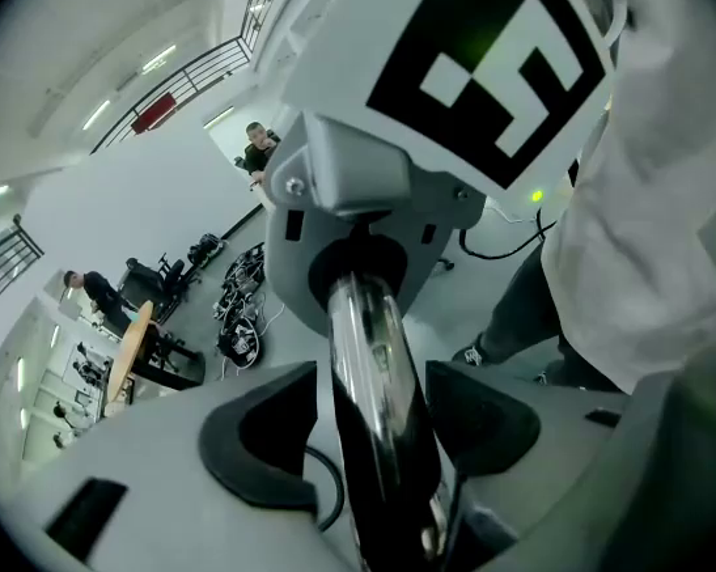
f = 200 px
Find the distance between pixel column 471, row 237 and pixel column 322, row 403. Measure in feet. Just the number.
4.9
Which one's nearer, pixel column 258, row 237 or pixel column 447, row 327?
pixel column 447, row 327
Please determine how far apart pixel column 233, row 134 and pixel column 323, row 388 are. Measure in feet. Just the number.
21.9
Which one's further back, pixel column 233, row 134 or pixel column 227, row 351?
pixel column 233, row 134
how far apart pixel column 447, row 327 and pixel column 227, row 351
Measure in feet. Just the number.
5.2
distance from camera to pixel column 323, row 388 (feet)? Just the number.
3.8
